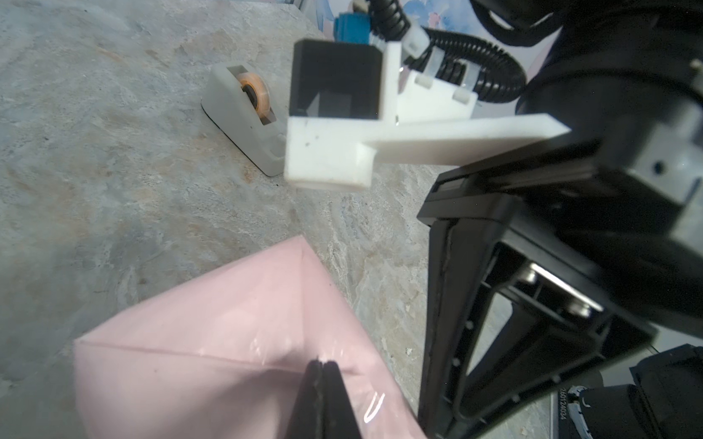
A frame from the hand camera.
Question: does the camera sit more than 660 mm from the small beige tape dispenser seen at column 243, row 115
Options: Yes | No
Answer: No

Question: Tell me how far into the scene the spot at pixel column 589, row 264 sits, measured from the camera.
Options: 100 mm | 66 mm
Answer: 100 mm

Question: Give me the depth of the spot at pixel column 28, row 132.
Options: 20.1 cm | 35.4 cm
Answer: 20.1 cm

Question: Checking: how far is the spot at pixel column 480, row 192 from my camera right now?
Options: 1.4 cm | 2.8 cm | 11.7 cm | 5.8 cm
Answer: 11.7 cm

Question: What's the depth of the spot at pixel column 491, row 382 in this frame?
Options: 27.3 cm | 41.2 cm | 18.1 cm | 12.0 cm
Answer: 12.0 cm

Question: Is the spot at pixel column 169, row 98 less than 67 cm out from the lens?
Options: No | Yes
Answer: Yes

